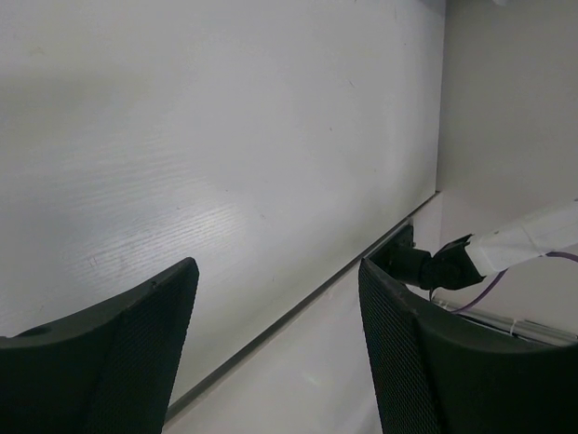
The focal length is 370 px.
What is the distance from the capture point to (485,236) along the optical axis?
1.668 ft

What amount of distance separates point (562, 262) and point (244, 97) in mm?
750

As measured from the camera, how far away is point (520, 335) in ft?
2.634

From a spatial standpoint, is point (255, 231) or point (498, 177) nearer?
point (255, 231)

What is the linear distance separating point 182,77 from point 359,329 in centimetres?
46.1

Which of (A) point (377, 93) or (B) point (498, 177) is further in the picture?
(B) point (498, 177)

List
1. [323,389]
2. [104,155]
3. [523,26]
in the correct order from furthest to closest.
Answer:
[523,26] > [323,389] > [104,155]

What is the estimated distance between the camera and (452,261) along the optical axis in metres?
0.536

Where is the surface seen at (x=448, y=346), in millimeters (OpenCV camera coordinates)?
(29, 23, 65)

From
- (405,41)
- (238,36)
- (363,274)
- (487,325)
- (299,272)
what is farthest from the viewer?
(487,325)

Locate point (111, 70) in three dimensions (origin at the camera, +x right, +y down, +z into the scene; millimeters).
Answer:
(-111, -92, 229)

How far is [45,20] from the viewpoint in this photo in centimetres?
19.8

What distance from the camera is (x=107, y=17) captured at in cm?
22.2

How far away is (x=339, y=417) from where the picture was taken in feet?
1.878

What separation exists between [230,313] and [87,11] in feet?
0.848

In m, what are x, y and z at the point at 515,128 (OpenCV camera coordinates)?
(0.440, -0.171, 0.705)

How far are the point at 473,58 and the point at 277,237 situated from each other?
0.591m

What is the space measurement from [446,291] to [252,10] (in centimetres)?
81.3

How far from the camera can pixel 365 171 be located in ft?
1.726

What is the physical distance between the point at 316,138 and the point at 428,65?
0.379 metres

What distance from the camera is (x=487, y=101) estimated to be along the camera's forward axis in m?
0.718

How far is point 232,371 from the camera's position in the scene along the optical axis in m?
0.355

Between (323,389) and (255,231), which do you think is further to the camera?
(323,389)
